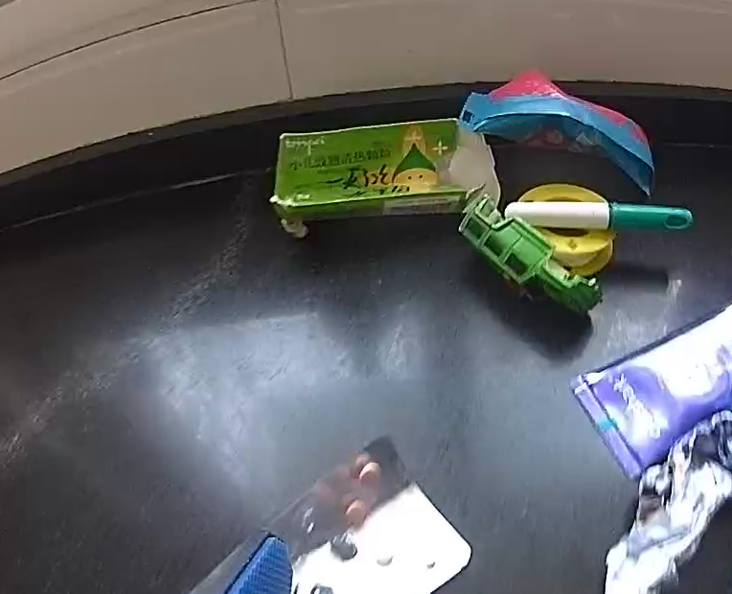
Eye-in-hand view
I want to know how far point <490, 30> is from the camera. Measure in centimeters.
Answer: 34 centimeters
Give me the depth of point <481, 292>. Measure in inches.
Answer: 12 inches
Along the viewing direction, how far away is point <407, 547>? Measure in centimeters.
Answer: 22 centimeters
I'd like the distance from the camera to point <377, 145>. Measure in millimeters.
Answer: 326 millimeters
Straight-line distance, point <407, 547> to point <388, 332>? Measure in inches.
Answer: 4 inches
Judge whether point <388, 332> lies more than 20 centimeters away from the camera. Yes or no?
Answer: yes
